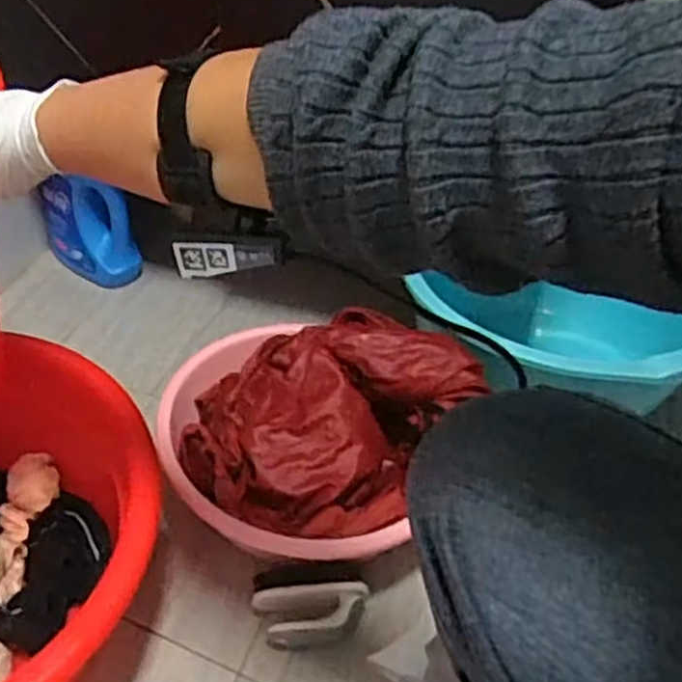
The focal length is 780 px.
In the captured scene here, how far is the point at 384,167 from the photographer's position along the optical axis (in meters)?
0.327

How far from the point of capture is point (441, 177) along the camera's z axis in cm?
31.5

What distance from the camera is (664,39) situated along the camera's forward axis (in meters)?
0.276

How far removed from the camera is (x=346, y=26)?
333 mm

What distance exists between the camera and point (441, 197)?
318 mm

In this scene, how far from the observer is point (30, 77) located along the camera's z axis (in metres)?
0.884

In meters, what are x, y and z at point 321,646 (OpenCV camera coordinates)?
(-0.031, 0.294, 0.792)

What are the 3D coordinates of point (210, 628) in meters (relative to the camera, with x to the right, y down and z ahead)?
(-0.137, 0.283, 0.778)

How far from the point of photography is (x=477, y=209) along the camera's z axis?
0.320 metres

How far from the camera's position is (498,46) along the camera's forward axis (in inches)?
12.43

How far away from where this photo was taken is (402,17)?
332mm

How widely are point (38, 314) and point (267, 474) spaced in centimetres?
47.4

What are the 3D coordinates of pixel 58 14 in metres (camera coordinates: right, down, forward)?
(-0.345, -0.400, 0.869)

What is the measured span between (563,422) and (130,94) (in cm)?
29.1
